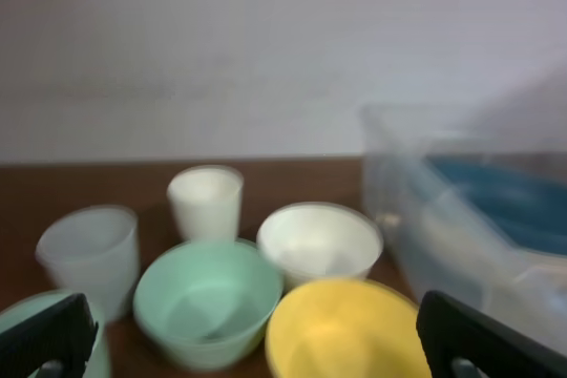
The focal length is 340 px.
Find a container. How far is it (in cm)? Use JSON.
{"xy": [527, 285], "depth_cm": 16.8}
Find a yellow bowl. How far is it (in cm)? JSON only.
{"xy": [343, 321], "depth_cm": 29.3}
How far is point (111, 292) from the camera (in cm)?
28.3
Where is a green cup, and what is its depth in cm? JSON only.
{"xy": [210, 287], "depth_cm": 33.7}
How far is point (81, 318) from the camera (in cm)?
9.0
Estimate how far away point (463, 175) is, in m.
0.43
